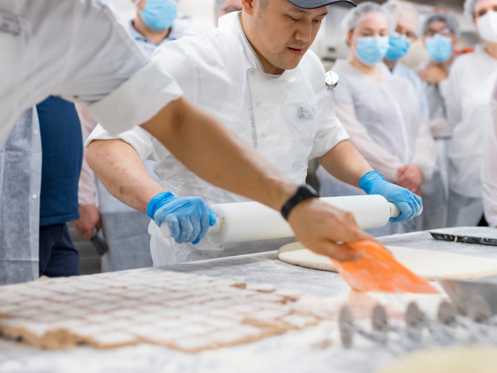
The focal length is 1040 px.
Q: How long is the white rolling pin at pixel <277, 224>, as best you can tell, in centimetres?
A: Roughly 41.8 centimetres.
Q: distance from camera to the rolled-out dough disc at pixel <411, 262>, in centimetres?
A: Roughly 178.7 centimetres.
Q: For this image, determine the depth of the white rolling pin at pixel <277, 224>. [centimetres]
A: Roughly 185.3 centimetres.
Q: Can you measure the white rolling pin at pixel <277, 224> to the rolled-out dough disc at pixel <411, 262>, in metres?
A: Roughly 0.250 metres.
